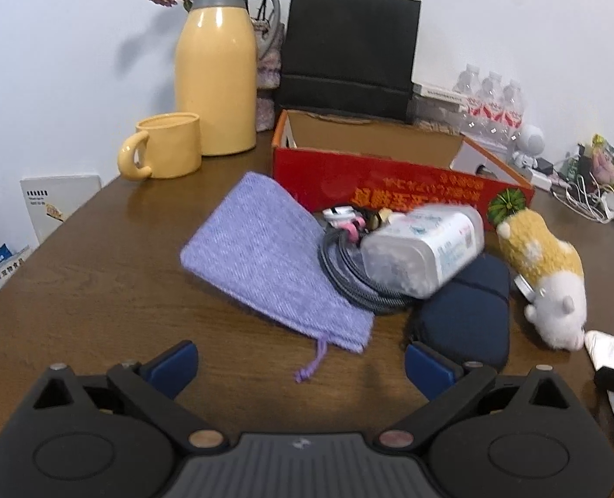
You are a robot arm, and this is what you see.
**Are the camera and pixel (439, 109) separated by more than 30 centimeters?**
yes

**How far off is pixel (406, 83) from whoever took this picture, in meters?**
0.55 meters

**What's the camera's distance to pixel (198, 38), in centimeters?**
39 centimeters

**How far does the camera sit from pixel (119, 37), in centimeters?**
60 centimeters

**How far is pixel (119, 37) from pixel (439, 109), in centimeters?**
80 centimeters

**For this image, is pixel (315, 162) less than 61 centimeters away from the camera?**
yes

